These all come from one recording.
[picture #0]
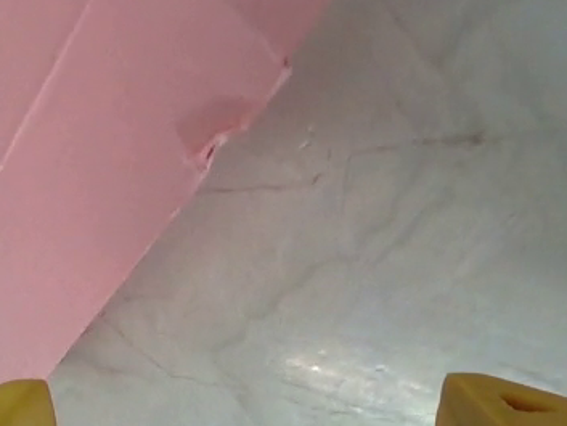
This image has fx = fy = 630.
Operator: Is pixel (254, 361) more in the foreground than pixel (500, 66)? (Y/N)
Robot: N
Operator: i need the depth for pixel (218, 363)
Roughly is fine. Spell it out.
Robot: seven inches
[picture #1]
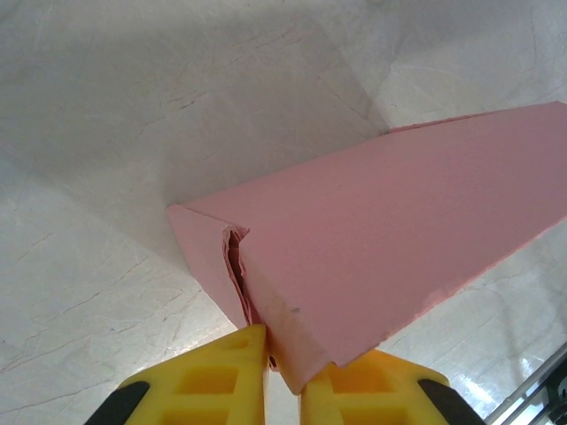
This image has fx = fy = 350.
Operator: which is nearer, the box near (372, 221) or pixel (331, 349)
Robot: pixel (331, 349)
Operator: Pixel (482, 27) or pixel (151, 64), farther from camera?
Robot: pixel (482, 27)
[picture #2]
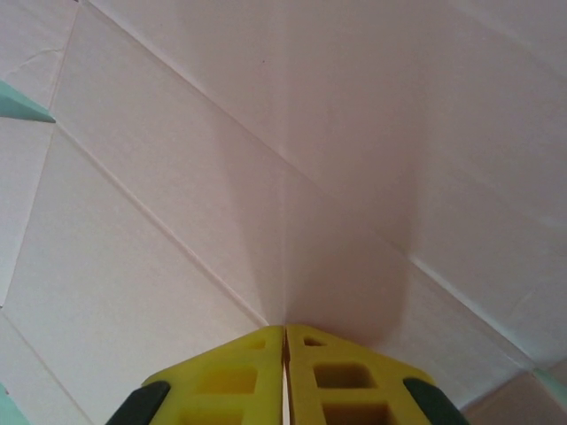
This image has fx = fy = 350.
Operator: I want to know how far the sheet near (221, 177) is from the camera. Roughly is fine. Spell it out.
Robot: four inches
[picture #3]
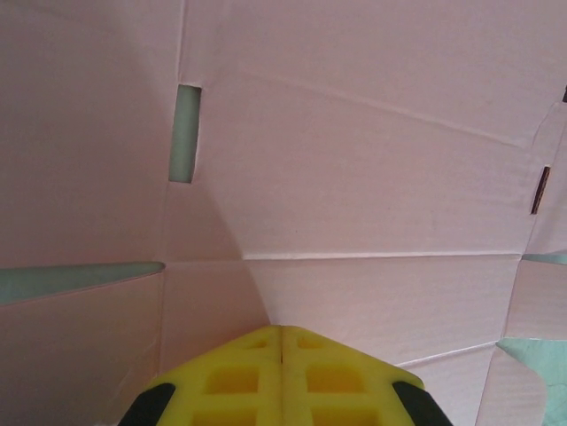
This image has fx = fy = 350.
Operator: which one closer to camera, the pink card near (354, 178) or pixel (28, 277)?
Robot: pixel (28, 277)
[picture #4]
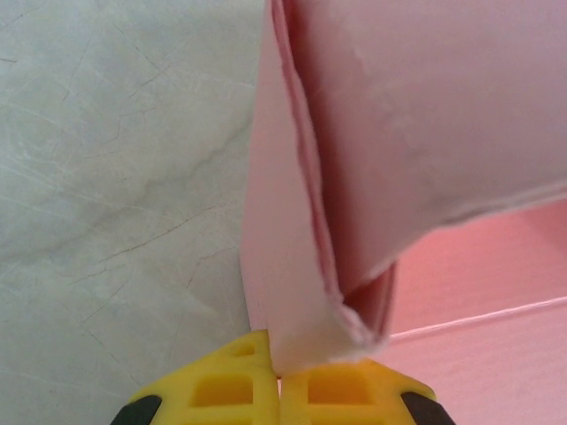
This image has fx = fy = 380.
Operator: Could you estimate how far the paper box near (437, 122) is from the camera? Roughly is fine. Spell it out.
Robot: two inches
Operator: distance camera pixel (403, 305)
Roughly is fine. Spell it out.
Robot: six inches
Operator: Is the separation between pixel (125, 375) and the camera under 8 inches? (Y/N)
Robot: Y
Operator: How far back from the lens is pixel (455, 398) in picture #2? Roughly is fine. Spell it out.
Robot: three inches
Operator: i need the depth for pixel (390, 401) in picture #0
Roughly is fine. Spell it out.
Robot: six inches
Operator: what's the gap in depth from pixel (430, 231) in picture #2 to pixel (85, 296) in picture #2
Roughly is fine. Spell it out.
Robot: two inches
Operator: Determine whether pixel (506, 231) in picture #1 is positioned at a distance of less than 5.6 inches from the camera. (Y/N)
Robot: Y
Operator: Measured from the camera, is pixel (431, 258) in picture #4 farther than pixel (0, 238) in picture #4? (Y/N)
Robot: Y
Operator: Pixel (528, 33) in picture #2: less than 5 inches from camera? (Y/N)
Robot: Y
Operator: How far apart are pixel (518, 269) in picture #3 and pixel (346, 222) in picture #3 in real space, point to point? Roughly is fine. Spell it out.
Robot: four inches
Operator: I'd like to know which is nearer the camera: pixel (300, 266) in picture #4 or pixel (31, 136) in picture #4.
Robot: pixel (300, 266) in picture #4
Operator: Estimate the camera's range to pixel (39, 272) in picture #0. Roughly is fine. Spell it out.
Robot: six inches
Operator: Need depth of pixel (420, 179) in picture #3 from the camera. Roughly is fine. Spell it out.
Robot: four inches
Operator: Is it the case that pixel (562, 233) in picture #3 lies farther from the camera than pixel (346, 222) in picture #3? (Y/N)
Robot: Y
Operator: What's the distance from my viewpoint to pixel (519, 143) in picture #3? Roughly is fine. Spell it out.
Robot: five inches
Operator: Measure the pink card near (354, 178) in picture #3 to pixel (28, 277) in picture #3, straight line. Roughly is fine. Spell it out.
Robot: three inches
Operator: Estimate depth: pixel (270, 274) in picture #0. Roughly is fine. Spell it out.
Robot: six inches
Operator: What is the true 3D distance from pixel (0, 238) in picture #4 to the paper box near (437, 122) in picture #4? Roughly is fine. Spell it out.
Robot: five inches
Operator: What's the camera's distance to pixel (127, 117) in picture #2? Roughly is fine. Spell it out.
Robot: four inches
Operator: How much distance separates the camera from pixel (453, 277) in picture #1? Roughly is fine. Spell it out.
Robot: three inches
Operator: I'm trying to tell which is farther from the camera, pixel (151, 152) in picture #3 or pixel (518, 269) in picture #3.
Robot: pixel (518, 269) in picture #3
